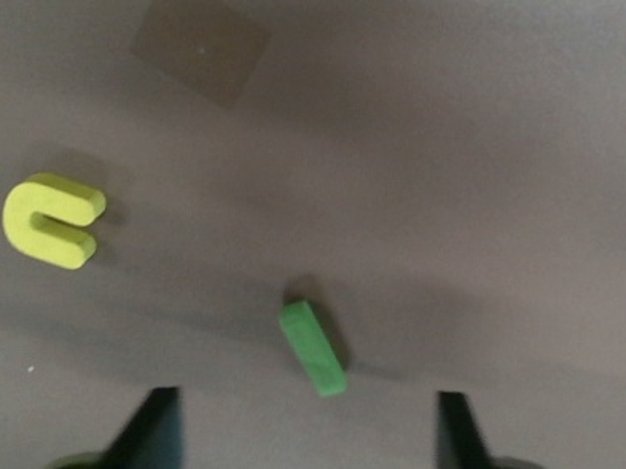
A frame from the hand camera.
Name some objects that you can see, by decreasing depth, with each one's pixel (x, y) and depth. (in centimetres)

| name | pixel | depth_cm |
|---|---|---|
| green block | [301, 326] | 17.9 |
| yellow letter | [43, 214] | 17.6 |

